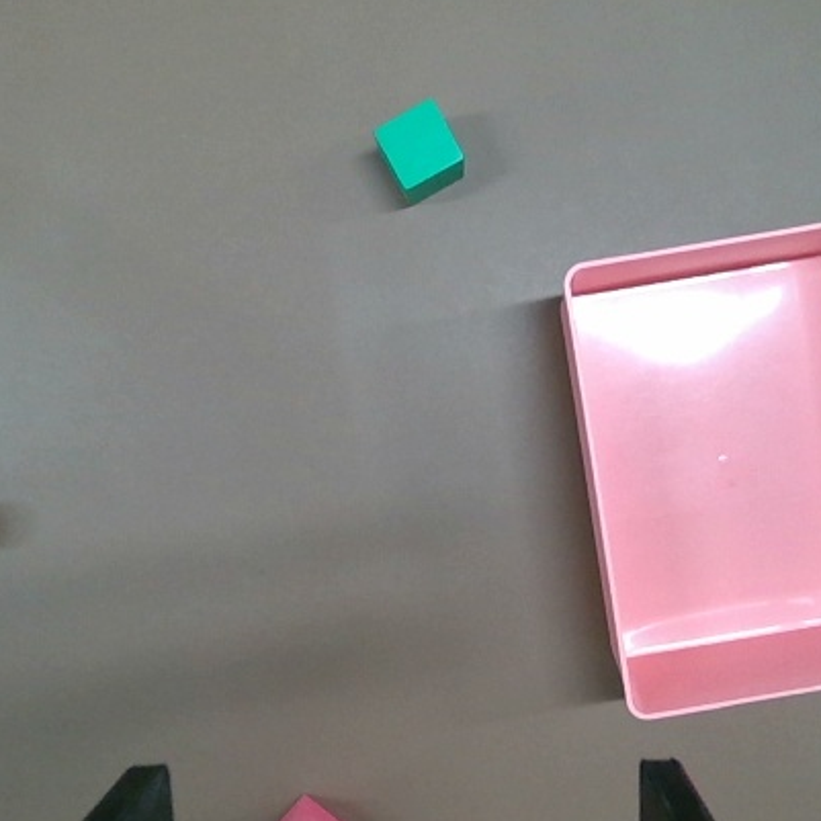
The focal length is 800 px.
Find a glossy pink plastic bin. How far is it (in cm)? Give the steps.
Pixel: (756, 377)
Endpoints: (736, 240), (805, 691)
Span in the image = sqrt((805 - 736)^2 + (691 - 240)^2) = 456 px
Actual span ≈ 32.7 cm
Depth = focal length * actual span / span in the image = 800 * 32.7 / 456 = 57.4 cm
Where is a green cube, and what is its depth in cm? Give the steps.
Pixel: (420, 148)
Endpoints: (401, 114), (440, 189)
Span in the image = sqrt((440 - 401)^2 + (189 - 114)^2) = 85 px
Actual span ≈ 5.8 cm
Depth = focal length * actual span / span in the image = 800 * 5.8 / 85 = 54.6 cm
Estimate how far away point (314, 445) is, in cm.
63.9
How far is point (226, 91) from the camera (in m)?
0.606
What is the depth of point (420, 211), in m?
0.618
